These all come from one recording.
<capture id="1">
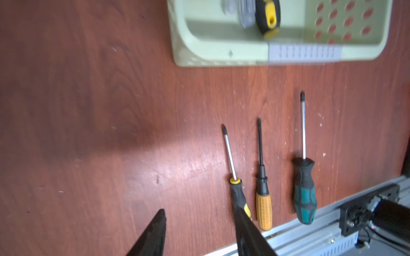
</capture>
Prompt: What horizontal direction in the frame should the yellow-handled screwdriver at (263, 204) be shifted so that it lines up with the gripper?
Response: left

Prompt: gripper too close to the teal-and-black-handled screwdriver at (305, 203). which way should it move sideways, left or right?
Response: left

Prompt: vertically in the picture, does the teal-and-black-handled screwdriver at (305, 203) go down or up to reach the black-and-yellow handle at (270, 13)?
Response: up

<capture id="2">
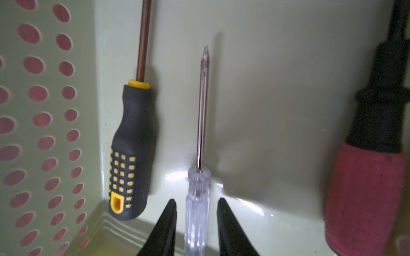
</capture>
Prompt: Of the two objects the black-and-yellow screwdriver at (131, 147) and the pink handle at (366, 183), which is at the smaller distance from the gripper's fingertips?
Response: black-and-yellow screwdriver

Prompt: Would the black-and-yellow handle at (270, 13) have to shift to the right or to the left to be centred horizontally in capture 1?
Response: left

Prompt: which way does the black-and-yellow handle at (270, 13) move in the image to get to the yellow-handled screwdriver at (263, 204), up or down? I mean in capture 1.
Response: down

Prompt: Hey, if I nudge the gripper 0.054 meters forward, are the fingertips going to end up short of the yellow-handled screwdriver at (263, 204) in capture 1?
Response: yes

